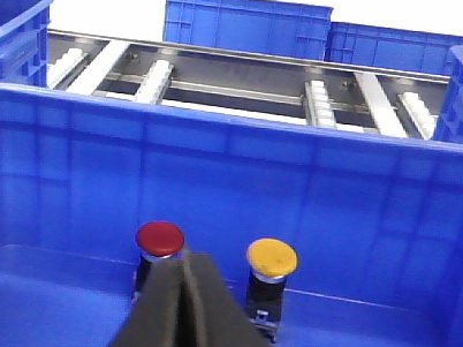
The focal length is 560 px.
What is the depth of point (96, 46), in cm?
98.7
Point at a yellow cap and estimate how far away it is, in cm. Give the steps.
Location: (273, 258)
Edges: (249, 246), (294, 269)
Size in the image = sqrt((294 - 249)^2 + (269 - 246)^2) = 51 px
Real size: about 3.7 cm
Depth = focal length * real size / size in the image = 560 * 3.7 / 51 = 40.6 cm
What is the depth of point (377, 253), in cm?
46.5
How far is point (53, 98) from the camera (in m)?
0.454
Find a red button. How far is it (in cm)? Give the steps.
Location: (160, 239)
Edges: (136, 238), (183, 238)
Size in the image = 183 - 136 = 47 px
Real size: about 3.6 cm
Depth = focal length * real size / size in the image = 560 * 3.6 / 47 = 42.9 cm
